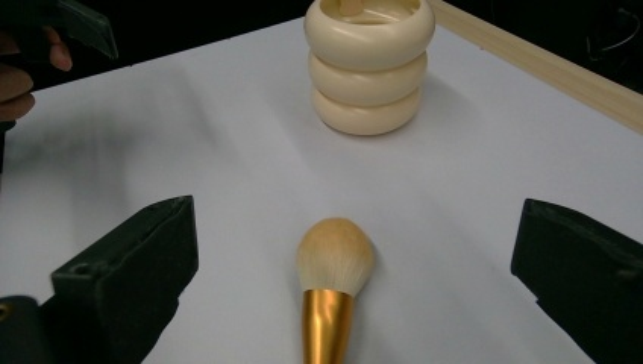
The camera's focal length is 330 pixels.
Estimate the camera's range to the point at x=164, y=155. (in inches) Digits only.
11.8
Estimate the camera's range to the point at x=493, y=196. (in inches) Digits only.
9.8
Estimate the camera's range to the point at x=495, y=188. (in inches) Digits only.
10.0
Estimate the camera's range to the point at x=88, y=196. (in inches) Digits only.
10.7
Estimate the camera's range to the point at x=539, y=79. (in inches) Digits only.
13.5
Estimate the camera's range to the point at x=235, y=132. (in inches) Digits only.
12.3
